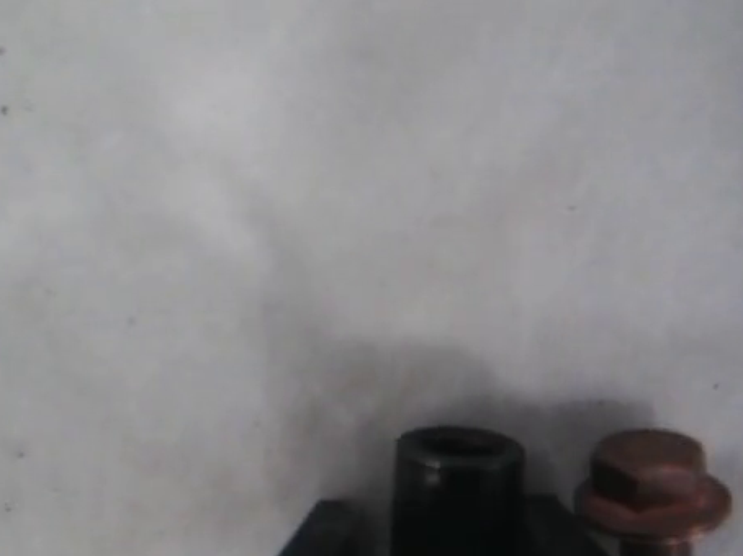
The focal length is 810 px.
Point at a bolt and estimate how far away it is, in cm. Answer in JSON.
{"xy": [650, 494], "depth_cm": 10.4}
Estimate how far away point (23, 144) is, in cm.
11.1
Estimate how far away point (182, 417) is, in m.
0.117
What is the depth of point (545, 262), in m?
0.114
